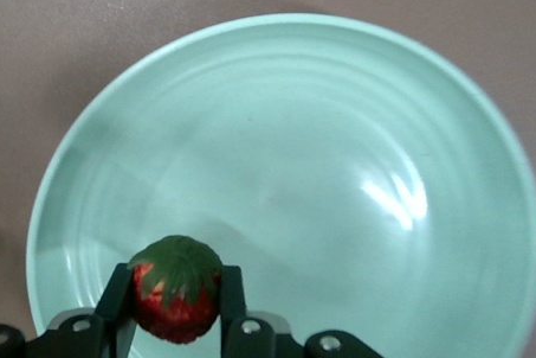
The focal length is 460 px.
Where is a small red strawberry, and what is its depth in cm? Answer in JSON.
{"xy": [176, 272], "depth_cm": 14.1}
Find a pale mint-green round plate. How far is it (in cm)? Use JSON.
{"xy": [346, 168], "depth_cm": 19.1}
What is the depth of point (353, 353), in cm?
10.6
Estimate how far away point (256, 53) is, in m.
0.173
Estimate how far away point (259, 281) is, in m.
0.198
